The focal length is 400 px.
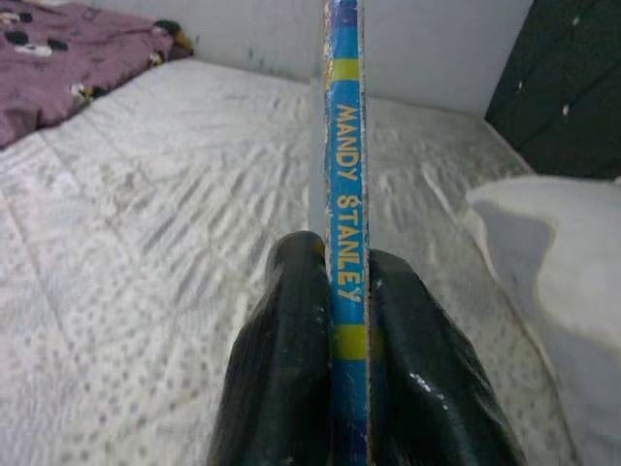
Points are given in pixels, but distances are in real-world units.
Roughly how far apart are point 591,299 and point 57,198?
0.716 metres

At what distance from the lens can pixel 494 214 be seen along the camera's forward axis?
2.073ft

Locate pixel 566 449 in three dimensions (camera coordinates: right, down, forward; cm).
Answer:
(26.3, 22.3, 40.1)

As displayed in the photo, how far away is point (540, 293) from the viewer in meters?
0.479

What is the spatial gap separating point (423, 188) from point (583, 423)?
1.797 feet

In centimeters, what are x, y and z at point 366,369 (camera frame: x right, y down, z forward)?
(1.0, 2.4, 6.7)

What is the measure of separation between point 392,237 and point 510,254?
184 millimetres

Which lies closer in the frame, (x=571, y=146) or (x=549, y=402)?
(x=549, y=402)

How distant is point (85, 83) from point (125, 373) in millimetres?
818

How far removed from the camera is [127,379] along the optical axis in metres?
0.377

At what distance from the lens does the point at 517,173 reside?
3.315ft

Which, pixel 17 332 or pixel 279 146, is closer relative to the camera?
pixel 17 332

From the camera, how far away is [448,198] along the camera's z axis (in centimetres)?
82.9

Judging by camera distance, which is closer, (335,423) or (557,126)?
(335,423)

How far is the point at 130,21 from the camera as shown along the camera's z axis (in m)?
1.296

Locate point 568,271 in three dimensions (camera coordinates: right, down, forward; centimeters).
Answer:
(30.6, 4.7, 46.3)

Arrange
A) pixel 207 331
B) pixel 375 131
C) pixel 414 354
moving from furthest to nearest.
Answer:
pixel 375 131, pixel 207 331, pixel 414 354

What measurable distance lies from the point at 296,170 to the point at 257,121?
254 mm

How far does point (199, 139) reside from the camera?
0.842 m

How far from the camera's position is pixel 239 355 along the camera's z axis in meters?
0.069

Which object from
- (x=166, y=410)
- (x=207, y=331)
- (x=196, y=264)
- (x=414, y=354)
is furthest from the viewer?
(x=196, y=264)

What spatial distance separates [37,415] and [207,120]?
0.725 metres

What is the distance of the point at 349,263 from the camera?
0.073 metres
